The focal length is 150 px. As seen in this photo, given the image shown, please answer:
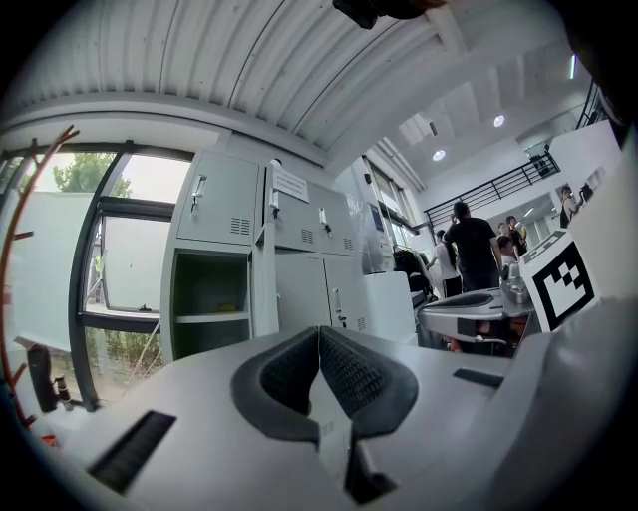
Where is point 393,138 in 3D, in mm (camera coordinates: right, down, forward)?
(2296, -3494, 3665)

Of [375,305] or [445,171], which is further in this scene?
[445,171]

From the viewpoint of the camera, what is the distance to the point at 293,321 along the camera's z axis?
21.42 inches

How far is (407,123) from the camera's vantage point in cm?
312.1

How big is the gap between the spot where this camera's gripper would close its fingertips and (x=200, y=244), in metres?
0.52

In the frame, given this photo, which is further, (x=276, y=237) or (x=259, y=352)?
(x=276, y=237)

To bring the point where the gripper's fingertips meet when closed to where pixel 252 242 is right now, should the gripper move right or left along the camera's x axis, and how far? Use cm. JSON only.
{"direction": "left", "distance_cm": 25.5}

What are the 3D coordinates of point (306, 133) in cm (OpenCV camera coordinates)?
(-13.3, -143.6, 153.2)

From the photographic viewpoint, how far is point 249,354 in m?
0.07

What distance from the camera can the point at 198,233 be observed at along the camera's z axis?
43.3 centimetres

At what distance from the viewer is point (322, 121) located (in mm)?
1402

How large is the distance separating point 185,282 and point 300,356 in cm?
85.8

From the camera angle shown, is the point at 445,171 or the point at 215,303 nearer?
the point at 215,303

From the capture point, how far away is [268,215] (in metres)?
0.59

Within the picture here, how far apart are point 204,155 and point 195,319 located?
66.1 centimetres

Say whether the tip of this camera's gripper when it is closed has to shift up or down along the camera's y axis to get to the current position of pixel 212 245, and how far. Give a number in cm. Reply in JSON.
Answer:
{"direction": "up", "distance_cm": 8.0}

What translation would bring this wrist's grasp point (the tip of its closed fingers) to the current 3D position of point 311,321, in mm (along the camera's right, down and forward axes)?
(-33, 230, 479)

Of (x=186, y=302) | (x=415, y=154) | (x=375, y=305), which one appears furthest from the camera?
(x=415, y=154)

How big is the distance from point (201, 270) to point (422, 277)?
2.27 m

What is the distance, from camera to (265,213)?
588mm

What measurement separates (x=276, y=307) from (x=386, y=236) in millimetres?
2346

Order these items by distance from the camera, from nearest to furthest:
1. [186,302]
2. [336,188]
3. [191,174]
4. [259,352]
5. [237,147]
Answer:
[259,352], [191,174], [186,302], [237,147], [336,188]

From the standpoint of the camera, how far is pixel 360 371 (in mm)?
65

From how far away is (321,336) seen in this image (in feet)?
0.33

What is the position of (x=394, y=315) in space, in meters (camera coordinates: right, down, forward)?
(0.508, 0.418, 0.899)

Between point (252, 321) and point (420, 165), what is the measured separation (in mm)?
6884

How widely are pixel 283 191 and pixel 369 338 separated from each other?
715 mm
